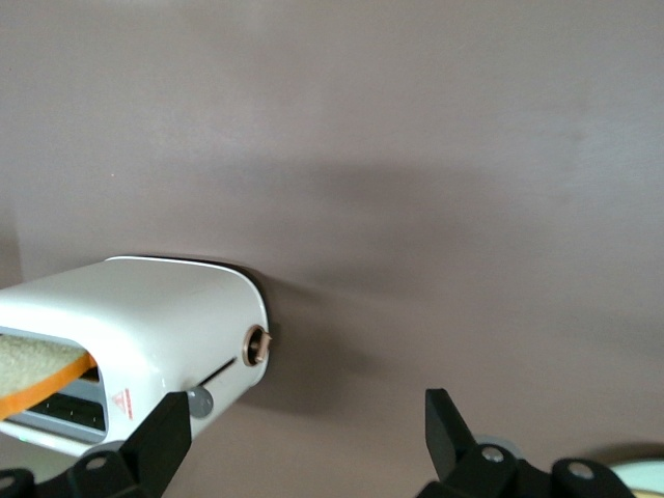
- Is the toaster located at (157, 312) located on the left relative to the gripper in this image? Reply YES or NO.
- YES.
- If the end effector should aim straight at the button located at (200, 403), what in-plane move is needed? Roughly is fine. Use a full sentence.
- Lining up the fingers on the button located at (200, 403) means moving them 88 millimetres left and 72 millimetres down.
